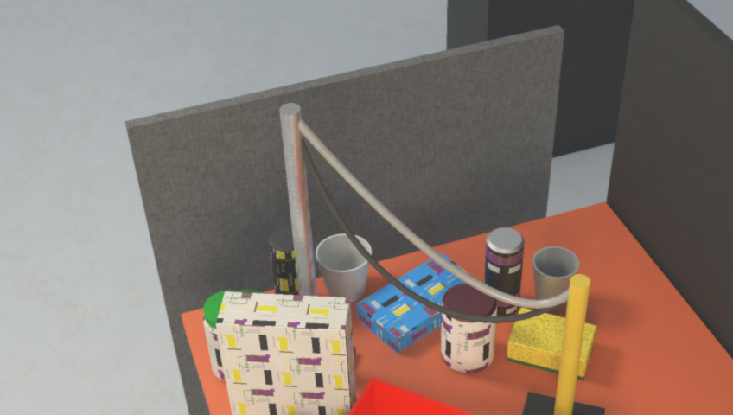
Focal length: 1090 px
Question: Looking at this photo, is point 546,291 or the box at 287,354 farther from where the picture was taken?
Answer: point 546,291

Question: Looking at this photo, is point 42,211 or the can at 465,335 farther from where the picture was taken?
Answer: point 42,211

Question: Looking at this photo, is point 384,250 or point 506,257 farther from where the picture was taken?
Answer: point 384,250

